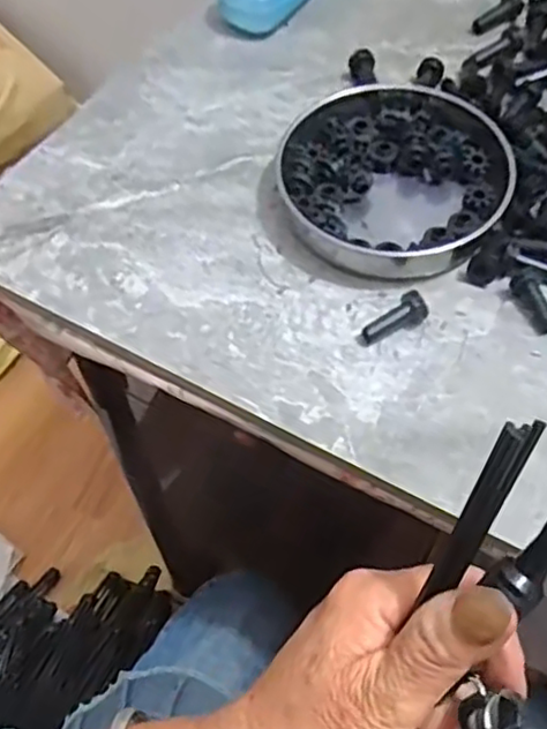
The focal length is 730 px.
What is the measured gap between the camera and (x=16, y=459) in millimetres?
1310

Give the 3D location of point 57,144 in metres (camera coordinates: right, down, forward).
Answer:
(-0.141, -0.137, 0.537)

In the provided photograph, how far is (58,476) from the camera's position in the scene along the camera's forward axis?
128.8 centimetres

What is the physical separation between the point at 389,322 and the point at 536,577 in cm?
23.3

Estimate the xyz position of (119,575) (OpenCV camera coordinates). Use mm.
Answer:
(-238, 329, 1101)

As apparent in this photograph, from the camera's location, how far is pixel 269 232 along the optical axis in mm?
487

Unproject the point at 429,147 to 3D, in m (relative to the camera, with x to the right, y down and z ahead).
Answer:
(0.101, -0.132, 0.506)

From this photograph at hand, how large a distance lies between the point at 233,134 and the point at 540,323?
0.246m

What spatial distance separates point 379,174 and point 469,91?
91 mm

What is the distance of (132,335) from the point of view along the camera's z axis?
0.438 m

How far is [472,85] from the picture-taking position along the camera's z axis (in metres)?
0.556

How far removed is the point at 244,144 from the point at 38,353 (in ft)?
0.691

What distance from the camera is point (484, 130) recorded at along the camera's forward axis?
0.506 meters

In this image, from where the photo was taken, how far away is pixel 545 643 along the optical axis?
100.4 cm

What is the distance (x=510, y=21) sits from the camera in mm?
607

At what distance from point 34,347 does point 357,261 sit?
0.256m

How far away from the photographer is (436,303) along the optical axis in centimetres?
44.8

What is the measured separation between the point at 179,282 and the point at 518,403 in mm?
211
